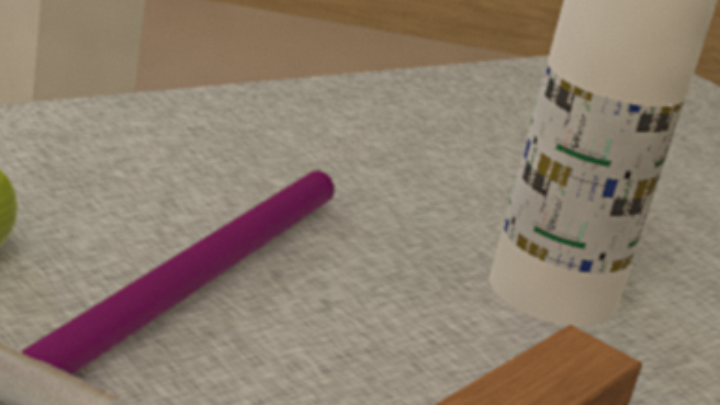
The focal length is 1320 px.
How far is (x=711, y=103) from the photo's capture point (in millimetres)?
1316

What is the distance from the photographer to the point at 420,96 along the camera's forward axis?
1172mm

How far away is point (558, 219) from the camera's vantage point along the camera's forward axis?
32.18 inches

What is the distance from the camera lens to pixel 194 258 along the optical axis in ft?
2.56

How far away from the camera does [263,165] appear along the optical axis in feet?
3.21

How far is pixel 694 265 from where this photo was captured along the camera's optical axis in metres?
0.96

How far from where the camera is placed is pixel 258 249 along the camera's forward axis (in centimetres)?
84.4

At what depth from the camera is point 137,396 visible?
689mm

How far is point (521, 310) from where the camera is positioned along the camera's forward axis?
850 millimetres

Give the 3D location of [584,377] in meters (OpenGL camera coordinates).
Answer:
(0.124, -0.097, -0.721)

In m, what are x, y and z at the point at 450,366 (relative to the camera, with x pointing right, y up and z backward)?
(0.053, -0.097, -0.774)
